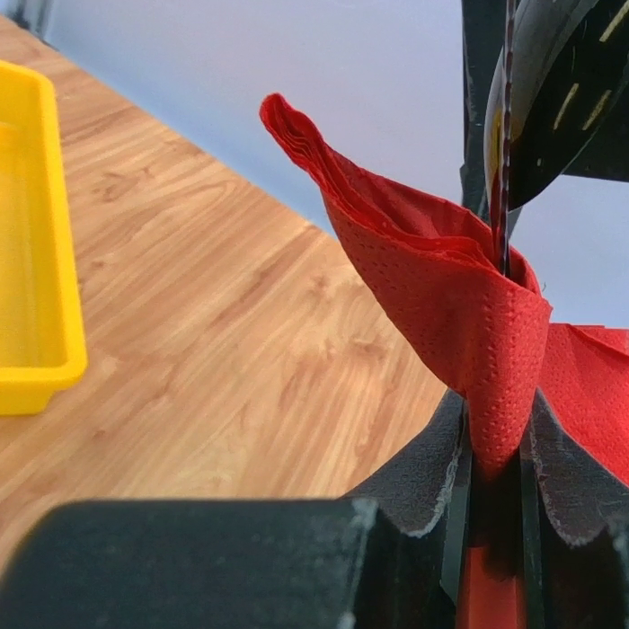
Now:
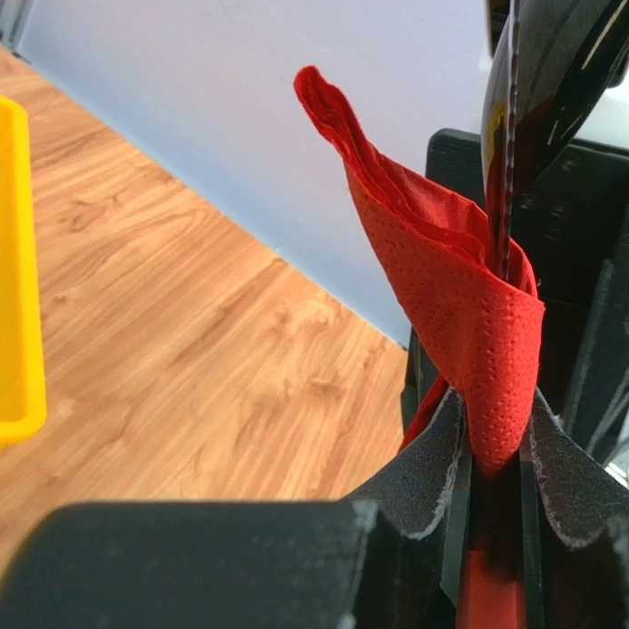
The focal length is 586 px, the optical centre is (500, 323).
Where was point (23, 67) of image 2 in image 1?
[51, 52]
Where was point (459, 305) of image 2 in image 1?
moved
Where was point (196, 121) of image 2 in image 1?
[220, 94]
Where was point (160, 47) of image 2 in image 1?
[179, 21]
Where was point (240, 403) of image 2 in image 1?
[282, 362]
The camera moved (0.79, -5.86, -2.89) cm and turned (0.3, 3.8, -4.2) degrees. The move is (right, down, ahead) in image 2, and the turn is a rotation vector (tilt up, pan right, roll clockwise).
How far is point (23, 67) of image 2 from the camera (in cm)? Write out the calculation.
In image 1: (51, 52)
Lens distortion: too large to triangulate
Estimated depth ≈ 68.4 cm
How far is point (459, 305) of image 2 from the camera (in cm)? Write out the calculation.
In image 1: it moved, so can't triangulate
Estimated depth ≈ 11.2 cm
